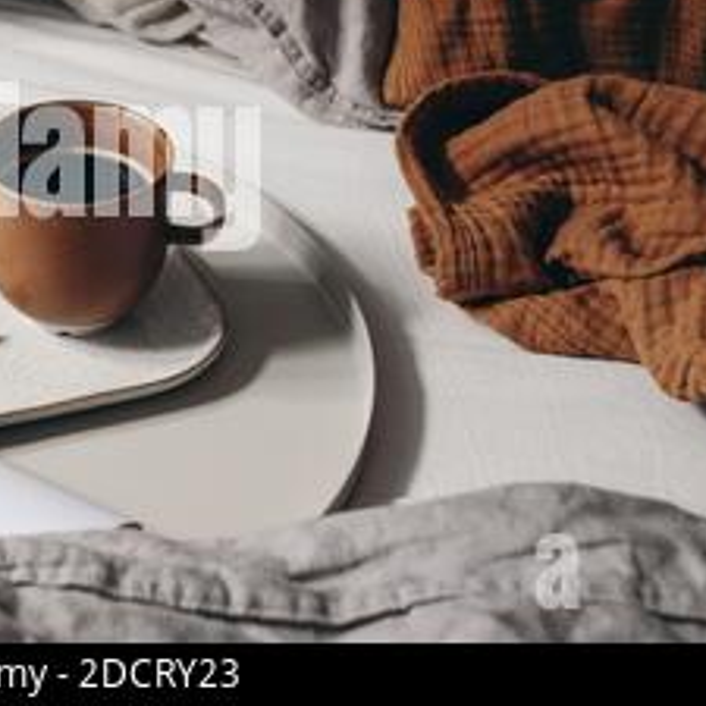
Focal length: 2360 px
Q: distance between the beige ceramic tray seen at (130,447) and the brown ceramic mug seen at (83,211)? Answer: roughly 10.2 centimeters
